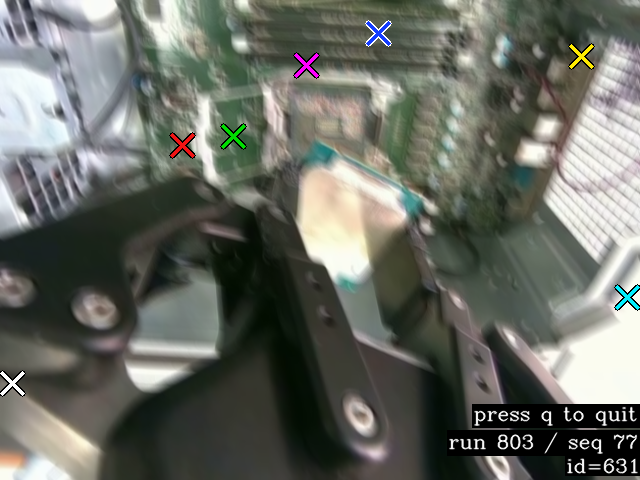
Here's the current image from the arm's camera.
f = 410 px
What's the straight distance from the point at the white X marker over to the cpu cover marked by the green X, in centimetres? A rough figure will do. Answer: Approximately 28 centimetres.
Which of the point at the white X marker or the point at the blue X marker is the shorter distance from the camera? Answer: The point at the white X marker is nearer the lens.
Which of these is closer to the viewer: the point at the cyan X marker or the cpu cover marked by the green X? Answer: The point at the cyan X marker is in front.
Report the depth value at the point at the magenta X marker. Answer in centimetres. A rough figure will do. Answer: About 28 centimetres from the camera.
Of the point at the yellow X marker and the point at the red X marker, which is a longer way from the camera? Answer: That's the point at the red X marker.
